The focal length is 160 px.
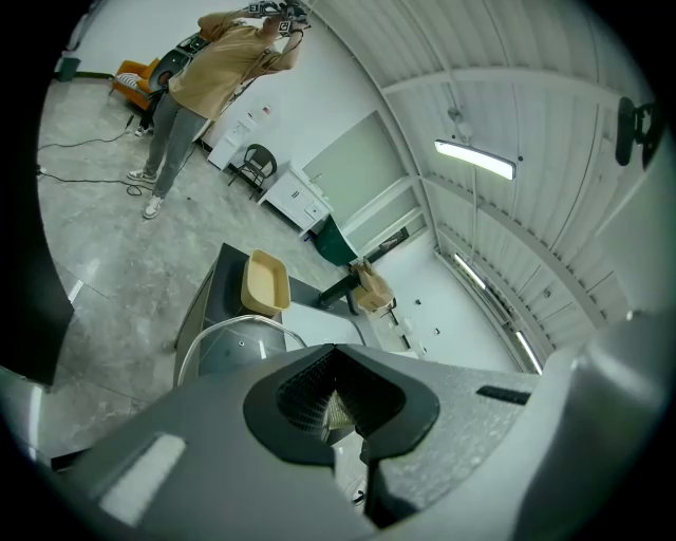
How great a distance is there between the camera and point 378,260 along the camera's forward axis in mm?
4842

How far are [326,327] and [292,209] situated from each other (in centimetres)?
238.1

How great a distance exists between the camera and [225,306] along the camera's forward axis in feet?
0.912

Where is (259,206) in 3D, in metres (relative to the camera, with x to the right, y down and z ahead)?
(-1.189, -0.935, 2.281)

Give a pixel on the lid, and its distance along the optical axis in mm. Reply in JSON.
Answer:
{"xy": [230, 348], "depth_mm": 235}

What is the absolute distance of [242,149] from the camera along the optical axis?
1.987 meters

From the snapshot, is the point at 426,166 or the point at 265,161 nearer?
the point at 265,161

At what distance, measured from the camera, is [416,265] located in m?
5.137

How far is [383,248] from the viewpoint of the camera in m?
4.716

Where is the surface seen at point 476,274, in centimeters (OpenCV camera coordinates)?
(341.3, 19.9, 307.9)

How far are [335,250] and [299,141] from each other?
2.107 metres

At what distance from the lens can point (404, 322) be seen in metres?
4.308

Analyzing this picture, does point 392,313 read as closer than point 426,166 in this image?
No

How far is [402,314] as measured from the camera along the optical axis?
475.3cm

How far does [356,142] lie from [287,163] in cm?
129.6

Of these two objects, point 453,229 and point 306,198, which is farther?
point 453,229

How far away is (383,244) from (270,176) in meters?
3.477

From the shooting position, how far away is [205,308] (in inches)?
9.51
